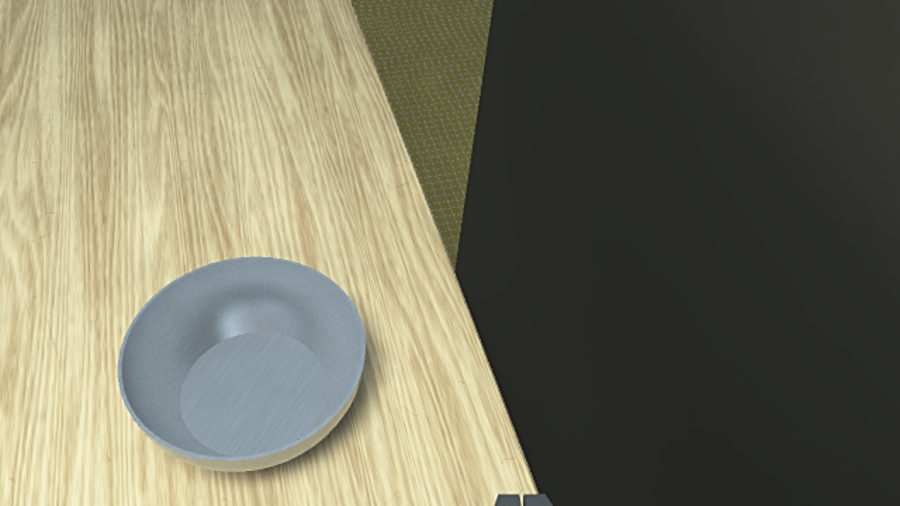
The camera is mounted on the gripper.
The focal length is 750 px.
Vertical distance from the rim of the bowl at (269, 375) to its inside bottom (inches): 1.9
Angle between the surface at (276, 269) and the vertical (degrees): 7
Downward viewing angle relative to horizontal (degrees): 49
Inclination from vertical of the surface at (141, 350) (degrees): 17
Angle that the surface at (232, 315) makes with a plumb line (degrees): 38
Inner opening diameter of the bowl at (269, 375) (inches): 5.3
